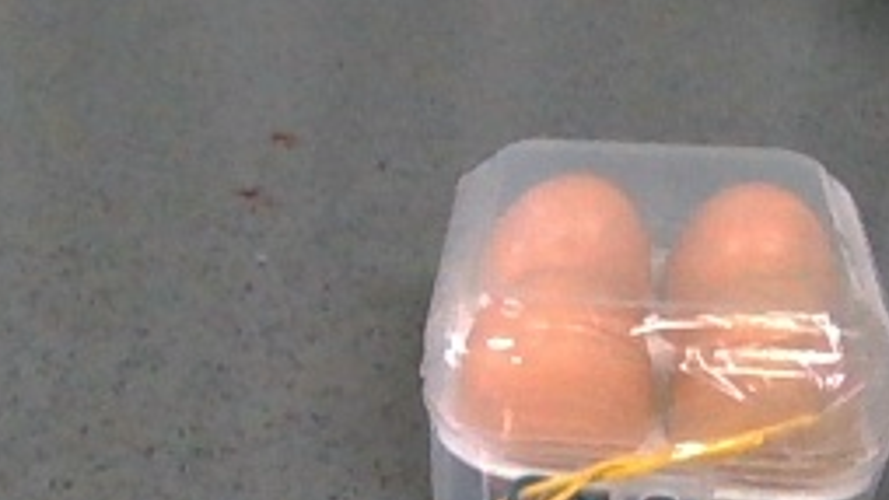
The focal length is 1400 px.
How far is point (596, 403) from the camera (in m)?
0.28
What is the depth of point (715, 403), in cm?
28.9
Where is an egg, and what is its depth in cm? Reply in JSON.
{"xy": [572, 225], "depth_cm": 32.5}
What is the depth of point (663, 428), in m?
0.29
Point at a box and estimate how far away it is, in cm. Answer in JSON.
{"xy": [666, 354], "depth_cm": 29.5}
